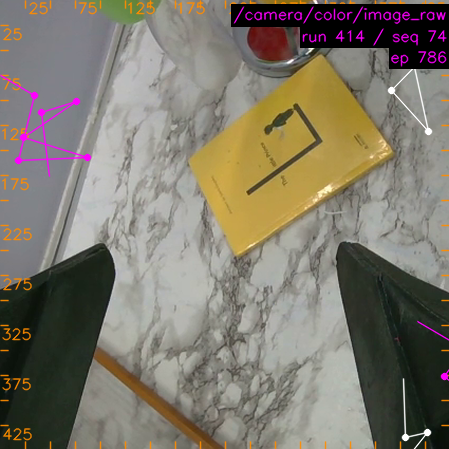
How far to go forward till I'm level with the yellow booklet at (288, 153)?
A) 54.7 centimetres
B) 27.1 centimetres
B)

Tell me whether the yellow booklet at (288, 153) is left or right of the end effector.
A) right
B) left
A)

